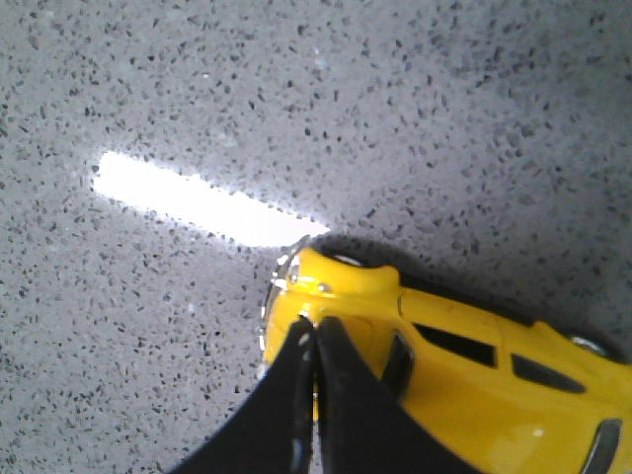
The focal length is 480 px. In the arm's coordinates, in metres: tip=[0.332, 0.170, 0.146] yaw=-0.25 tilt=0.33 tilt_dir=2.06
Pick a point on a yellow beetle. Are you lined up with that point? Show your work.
Yellow beetle: at (516, 397)
Going straight down, the gripper lands at: (346, 314)
Error right in the picture ≈ 0.045 m
Error up in the picture ≈ -0.010 m
Picture right, in the arm's axes = (cos(yaw), sin(yaw)) = (cos(-0.25), sin(-0.25)) = (0.969, -0.247)
Picture up, in the arm's axes = (-sin(yaw), cos(yaw)) = (0.247, 0.969)
Move = error right × picture right + error up × picture up = 0.045 × (0.969, -0.247) + (-0.010) × (0.247, 0.969) = (0.041, -0.021) m
New position = tip + move = (0.332, 0.170) + (0.041, -0.021) = (0.373, 0.149) m
Length of the move = √(0.041² + (-0.021)²) = 0.046 m
Lined up (within 0.02 m)? 0.046 ≥ 0.02, so no
